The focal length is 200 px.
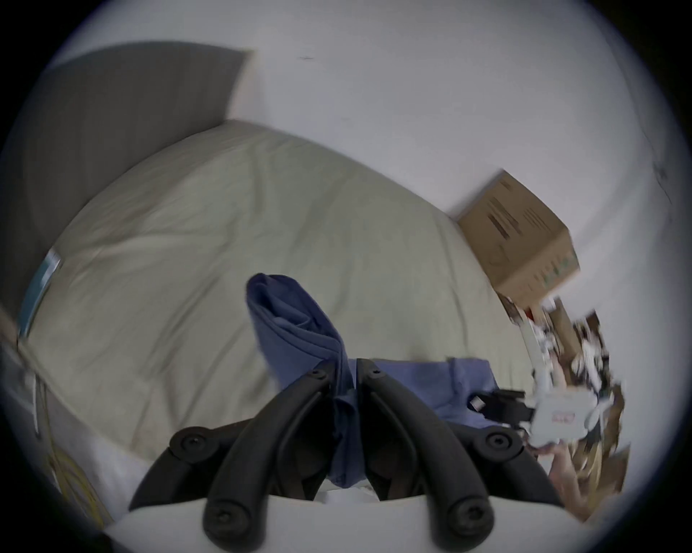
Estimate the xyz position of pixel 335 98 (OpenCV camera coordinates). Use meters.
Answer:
(-0.051, -0.826, 0.707)

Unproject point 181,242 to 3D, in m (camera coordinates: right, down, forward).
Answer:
(-0.280, -0.060, 0.271)

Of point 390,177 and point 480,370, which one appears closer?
point 480,370

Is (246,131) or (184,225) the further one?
(246,131)

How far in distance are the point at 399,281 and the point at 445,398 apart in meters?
0.284

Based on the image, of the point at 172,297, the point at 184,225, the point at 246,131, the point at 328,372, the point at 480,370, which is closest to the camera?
the point at 328,372

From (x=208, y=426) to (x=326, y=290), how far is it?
28.1cm

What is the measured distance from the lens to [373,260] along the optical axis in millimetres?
483

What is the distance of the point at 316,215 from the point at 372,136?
69.2 cm

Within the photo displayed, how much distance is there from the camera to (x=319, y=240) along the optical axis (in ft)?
1.425

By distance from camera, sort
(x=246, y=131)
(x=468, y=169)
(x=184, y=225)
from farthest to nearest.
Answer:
(x=468, y=169), (x=246, y=131), (x=184, y=225)

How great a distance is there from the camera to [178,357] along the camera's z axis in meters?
0.184

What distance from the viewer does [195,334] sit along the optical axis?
0.701 ft

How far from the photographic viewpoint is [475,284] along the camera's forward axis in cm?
72.6

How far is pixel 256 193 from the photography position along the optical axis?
0.432 metres

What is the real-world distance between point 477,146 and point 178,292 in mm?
1359

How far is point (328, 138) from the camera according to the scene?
86.6 cm

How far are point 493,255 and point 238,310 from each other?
113.8cm

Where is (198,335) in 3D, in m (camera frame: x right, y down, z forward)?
(-0.192, 0.075, 0.216)

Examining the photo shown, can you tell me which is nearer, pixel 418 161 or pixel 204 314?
pixel 204 314

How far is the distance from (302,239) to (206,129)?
2.388 ft

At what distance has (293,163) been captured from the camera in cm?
61.3

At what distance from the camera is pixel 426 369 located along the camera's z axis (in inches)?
13.92
